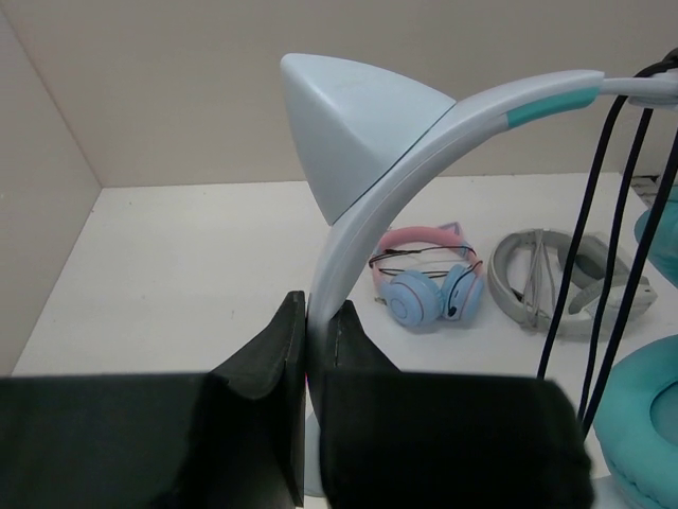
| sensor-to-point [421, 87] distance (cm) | 11.3 |
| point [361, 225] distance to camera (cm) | 11.2 |
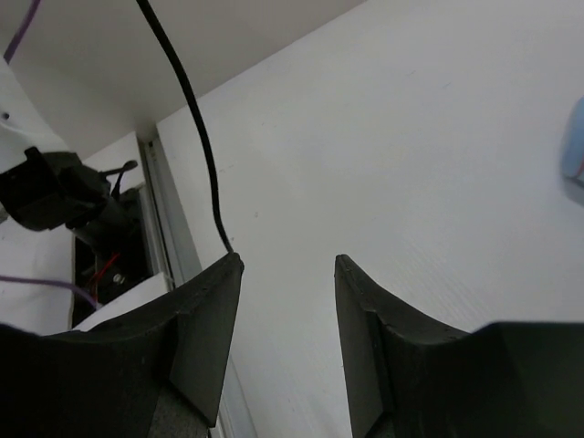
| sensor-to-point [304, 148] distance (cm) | 47.7 |
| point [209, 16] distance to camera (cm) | 62.6 |
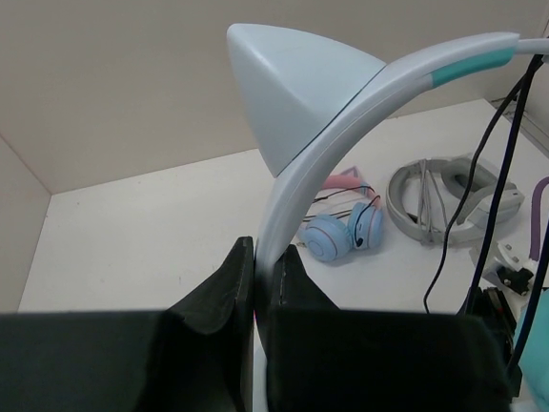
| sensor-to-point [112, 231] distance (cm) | 78.7 |
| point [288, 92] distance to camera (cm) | 10.6 |
